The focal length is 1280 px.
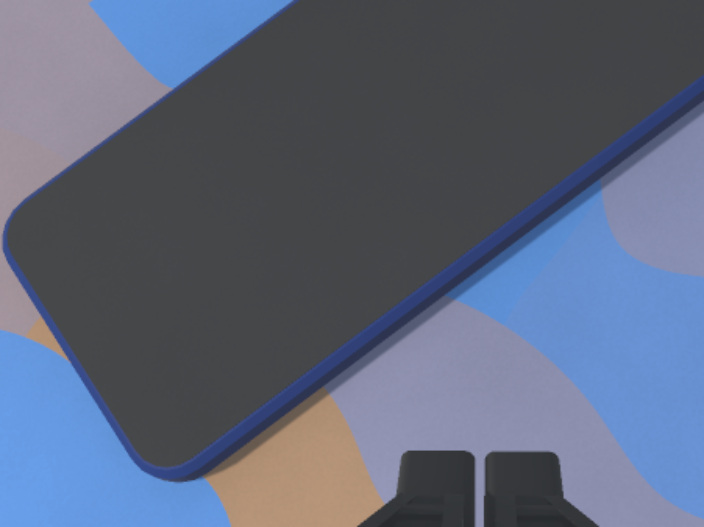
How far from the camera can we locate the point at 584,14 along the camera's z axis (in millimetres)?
253

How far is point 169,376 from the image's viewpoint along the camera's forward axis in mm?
252

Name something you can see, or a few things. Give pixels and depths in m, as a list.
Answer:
- phone [355, 170]: 0.255 m

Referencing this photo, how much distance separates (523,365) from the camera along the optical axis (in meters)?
0.24

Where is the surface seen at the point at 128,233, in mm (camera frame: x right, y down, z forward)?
(-45, -6, 264)

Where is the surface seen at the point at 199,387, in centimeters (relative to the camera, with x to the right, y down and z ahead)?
(-2.9, 2.4, 25.0)

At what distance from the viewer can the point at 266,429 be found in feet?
0.83

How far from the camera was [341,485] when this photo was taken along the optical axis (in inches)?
9.66

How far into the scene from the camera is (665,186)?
24.7 cm

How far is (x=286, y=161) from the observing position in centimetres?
26.0

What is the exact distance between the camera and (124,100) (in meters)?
0.28
